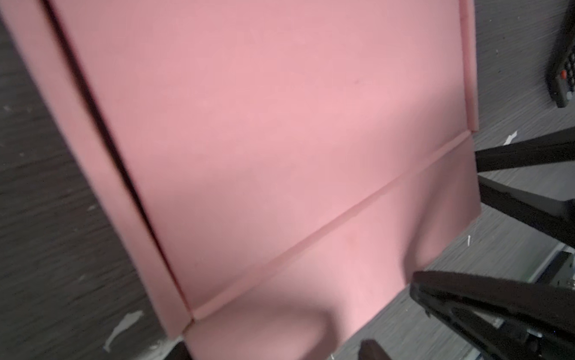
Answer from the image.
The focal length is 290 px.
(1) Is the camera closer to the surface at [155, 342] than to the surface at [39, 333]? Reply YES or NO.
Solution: NO.
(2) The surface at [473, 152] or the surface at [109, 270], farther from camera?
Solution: The surface at [473, 152] is the more distant one.
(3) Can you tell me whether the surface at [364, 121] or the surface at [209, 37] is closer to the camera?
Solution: Closer: the surface at [209, 37]
